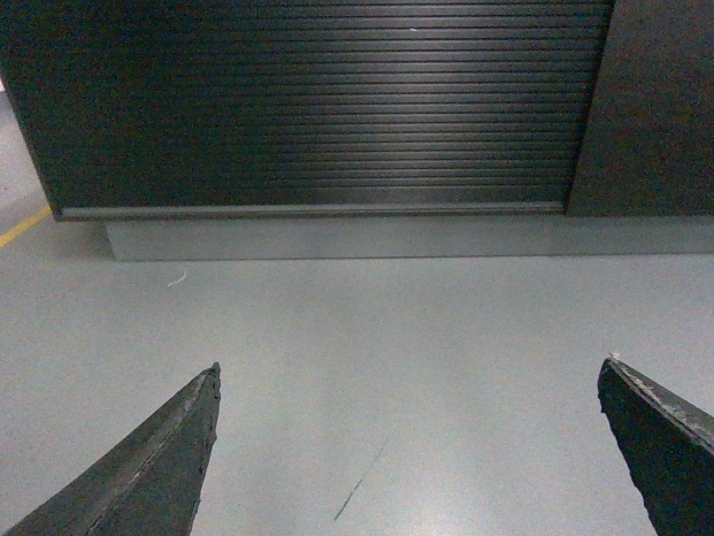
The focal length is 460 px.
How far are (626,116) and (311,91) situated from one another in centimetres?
71.2

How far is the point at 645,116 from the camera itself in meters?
1.028

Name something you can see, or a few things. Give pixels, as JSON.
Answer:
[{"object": "flat dark side panel", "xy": [663, 105]}]

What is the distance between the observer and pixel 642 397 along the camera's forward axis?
3.28 inches

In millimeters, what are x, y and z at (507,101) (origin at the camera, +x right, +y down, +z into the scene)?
(342, -378, 1046)

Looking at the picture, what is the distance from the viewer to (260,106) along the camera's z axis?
3.464 feet

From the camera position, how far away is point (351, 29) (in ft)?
3.217

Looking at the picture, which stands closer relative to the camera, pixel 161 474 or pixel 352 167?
pixel 161 474

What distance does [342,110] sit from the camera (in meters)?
1.064

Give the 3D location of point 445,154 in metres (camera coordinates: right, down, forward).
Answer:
(0.214, -0.274, 1.117)

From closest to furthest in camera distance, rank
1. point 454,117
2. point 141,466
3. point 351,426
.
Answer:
point 141,466, point 351,426, point 454,117

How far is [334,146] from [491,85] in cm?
38.2

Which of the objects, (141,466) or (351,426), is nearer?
(141,466)

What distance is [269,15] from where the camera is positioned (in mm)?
965

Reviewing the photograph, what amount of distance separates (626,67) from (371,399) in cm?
87.8

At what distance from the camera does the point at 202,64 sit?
3.322ft

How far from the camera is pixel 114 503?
65 mm

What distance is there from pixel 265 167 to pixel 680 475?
3.701 feet
